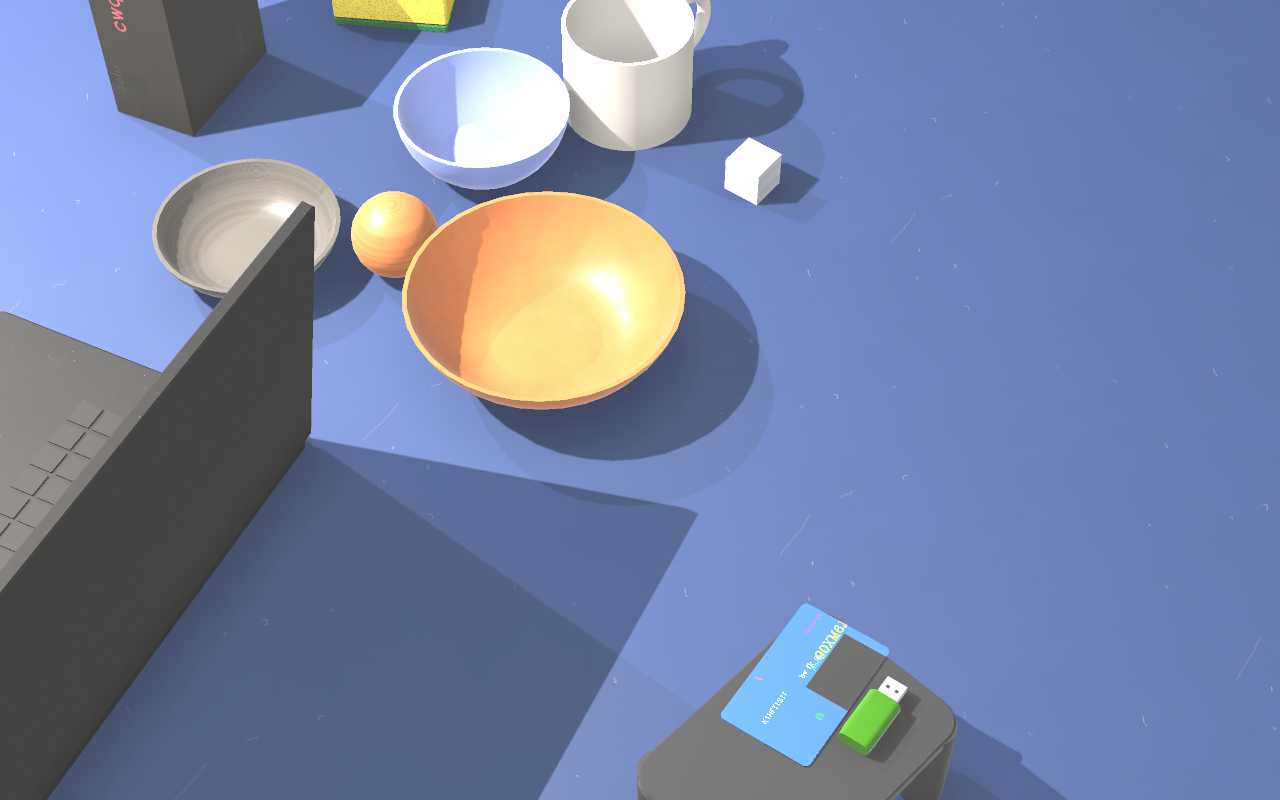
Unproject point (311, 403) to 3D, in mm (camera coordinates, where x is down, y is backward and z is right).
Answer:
(2, -1209, -199)

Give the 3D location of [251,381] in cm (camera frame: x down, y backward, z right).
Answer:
(-1.0, -109.1, -21.2)

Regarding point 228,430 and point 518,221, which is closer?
point 228,430

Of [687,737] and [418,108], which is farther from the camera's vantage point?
[418,108]

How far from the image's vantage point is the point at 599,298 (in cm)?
131.0

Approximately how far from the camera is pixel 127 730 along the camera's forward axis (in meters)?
1.112

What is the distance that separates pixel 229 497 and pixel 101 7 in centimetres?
40.2

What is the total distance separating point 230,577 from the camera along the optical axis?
1.177 meters

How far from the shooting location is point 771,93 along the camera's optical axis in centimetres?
144.4

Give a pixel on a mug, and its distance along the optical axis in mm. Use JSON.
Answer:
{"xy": [630, 90], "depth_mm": 1362}

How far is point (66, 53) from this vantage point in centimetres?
146.9

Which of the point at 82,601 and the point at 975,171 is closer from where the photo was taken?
the point at 82,601

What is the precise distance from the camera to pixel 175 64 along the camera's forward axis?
136.1cm

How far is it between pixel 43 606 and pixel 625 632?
34.1cm

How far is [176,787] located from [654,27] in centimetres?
64.1

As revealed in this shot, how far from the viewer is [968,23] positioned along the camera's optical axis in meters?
1.493

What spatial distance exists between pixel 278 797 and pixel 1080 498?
1.660 ft

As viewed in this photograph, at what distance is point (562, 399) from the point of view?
3.936ft
